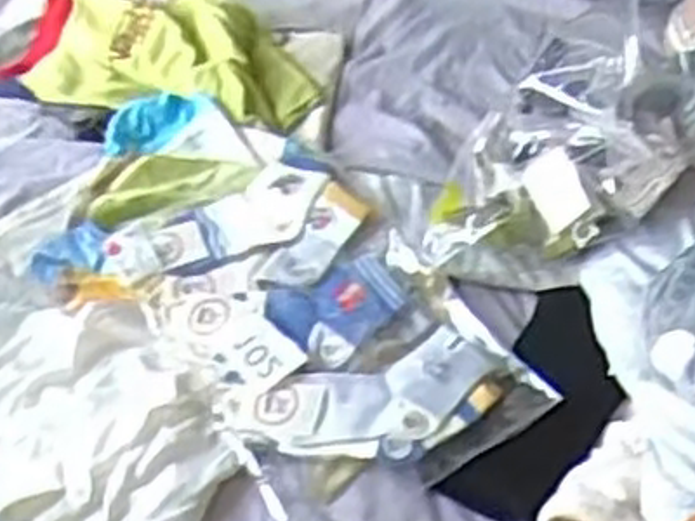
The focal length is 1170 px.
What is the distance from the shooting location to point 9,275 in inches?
44.40

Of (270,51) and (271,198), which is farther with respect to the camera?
(270,51)

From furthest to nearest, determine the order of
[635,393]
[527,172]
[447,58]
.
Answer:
[447,58] > [527,172] > [635,393]

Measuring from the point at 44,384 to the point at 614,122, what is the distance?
53.1cm

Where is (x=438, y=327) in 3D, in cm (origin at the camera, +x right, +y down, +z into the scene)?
(7.8, 5.7, 99.9)

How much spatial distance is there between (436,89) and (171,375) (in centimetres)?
43.9

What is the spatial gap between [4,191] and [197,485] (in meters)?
0.40

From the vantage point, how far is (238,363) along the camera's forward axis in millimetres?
1007

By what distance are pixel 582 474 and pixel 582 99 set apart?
0.31 m

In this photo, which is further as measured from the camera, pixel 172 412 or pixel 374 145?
pixel 374 145

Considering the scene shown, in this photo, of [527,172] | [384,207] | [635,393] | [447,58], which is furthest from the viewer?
[447,58]

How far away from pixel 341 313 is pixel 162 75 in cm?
42.8

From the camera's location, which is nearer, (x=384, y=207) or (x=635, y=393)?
(x=635, y=393)

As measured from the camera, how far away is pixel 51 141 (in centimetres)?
122.0

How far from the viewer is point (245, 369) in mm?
1001

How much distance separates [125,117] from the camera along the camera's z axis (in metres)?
1.24

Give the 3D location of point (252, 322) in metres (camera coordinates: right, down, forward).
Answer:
(-0.081, 0.053, 1.027)

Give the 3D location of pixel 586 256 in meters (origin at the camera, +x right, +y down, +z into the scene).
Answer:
(0.207, -0.004, 1.003)

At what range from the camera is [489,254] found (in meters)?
1.02

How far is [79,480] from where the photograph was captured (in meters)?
0.94

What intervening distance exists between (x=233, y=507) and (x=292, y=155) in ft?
1.27

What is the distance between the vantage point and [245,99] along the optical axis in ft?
4.03

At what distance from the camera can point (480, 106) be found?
120.0cm
